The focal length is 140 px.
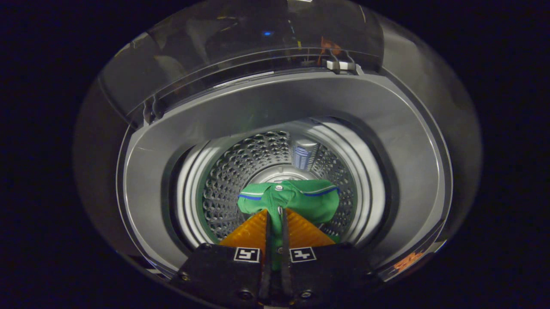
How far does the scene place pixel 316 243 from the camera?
7.8 cm

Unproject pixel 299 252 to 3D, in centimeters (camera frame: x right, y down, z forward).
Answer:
(1.2, 6.7, 6.3)

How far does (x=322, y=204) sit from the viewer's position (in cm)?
14.1

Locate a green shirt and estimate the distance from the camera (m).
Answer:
[292,200], 0.144 m

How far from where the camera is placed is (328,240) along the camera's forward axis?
8.0 cm

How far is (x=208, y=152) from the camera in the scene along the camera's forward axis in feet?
0.557

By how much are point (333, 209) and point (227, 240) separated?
116mm

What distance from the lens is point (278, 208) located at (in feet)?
0.443

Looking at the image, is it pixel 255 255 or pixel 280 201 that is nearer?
pixel 255 255

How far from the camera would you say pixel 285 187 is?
0.499 ft

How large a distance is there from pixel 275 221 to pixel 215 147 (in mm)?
128

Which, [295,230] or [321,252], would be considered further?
[295,230]

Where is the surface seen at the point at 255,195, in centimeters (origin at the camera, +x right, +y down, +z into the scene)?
(-2.9, 5.3, 15.8)

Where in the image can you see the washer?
(172,141)

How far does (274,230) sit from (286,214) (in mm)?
24

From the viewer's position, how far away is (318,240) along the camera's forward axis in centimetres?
8.1

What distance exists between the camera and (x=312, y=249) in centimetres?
6.4

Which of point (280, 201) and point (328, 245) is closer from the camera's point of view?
point (328, 245)

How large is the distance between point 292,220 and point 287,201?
0.032 m
